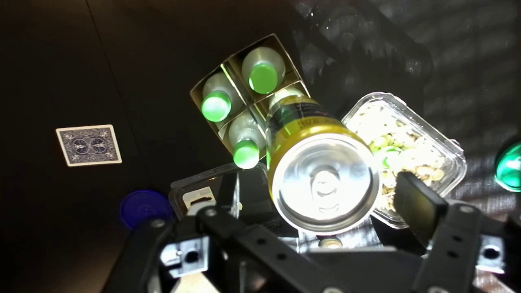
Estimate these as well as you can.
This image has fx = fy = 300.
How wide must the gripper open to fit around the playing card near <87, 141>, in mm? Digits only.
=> 64
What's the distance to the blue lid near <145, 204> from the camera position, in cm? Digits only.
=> 50.8
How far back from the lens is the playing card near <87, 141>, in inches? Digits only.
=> 18.7
